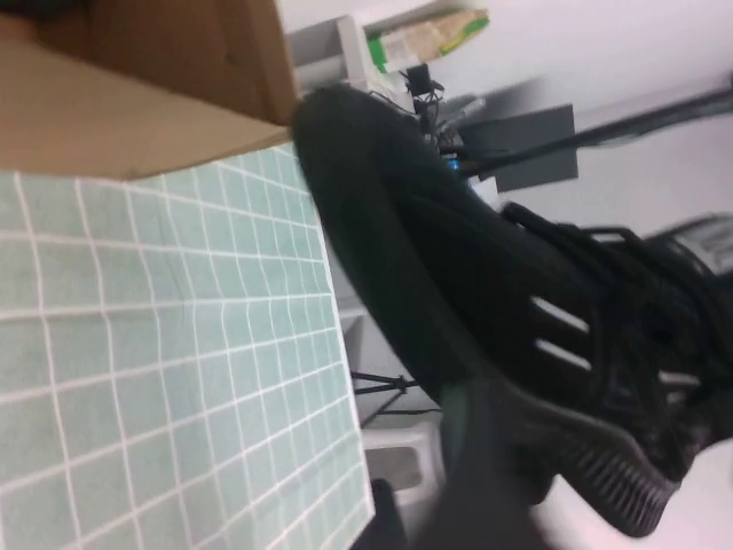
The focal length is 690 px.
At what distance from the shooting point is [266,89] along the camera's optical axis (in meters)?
0.388

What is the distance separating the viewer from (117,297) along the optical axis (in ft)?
1.306

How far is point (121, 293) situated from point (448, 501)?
0.362m

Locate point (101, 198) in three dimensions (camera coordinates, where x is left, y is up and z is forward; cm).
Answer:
(15.1, 5.0, 40.2)

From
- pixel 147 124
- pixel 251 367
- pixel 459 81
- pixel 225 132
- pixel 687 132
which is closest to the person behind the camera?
pixel 147 124

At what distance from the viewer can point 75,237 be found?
374 millimetres

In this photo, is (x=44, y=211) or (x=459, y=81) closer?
(x=44, y=211)

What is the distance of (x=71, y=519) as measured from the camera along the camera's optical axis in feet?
1.095

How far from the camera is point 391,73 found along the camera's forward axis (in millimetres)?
1335

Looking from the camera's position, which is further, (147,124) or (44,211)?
(44,211)

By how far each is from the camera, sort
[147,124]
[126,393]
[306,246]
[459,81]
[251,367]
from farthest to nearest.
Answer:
[459,81] → [306,246] → [251,367] → [126,393] → [147,124]

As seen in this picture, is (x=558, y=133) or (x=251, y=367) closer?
(x=251, y=367)

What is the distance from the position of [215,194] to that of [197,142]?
0.616 ft

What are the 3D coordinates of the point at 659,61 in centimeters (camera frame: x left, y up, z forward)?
(-71.8, 54.2, 168.9)

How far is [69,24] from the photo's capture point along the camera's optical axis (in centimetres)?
40.1

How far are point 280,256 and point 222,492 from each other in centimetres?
23.5

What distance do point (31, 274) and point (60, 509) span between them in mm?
113

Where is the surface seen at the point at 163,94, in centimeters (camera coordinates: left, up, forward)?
(7.4, 7.1, 25.8)

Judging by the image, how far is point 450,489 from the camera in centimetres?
7.5

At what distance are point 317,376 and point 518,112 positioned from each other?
4.719 feet

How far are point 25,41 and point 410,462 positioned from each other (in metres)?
1.983

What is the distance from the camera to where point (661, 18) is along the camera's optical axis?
1.407 m

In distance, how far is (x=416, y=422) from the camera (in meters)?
2.263
